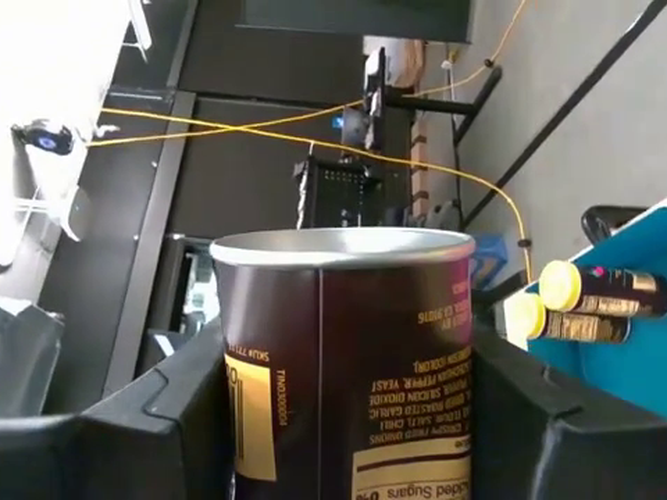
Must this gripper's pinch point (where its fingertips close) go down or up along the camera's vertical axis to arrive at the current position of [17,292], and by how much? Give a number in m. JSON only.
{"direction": "down", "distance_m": 0.274}

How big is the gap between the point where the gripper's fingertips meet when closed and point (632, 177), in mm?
1936

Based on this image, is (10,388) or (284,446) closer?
(284,446)

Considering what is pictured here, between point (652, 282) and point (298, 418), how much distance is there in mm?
499

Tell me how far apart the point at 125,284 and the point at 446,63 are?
3.21 metres

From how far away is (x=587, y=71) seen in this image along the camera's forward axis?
6.641 ft

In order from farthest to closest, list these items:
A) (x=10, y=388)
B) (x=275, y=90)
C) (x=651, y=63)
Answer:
(x=275, y=90)
(x=10, y=388)
(x=651, y=63)

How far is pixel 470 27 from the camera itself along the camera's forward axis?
3517 millimetres

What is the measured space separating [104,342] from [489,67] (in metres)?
3.30

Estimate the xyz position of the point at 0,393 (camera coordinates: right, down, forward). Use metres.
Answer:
(-1.800, 0.779, 2.281)

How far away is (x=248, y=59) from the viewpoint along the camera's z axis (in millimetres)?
4039

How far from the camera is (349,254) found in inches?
2.70

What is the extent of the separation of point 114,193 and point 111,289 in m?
0.80

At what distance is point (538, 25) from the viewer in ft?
8.16

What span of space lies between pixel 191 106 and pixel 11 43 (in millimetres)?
1368

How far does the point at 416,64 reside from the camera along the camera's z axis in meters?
4.52

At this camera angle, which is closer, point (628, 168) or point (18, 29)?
point (628, 168)

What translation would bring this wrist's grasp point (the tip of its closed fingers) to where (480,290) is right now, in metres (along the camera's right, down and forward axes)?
(0.866, 0.227, 2.660)

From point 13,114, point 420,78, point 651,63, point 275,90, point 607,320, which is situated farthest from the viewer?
point 420,78

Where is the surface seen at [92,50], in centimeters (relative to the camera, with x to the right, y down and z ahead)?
(-213.8, -176.6, 381.7)

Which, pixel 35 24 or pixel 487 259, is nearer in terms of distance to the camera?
pixel 487 259

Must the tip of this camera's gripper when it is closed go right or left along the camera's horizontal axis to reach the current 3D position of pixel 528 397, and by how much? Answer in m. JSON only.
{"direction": "right", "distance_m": 0.026}

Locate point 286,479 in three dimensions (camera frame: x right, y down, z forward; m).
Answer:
(-0.008, 0.037, 0.073)

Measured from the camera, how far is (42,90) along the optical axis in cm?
313.8

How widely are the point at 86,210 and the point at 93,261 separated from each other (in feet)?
3.43

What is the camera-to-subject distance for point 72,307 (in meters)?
3.21

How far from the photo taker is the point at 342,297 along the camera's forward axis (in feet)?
0.22
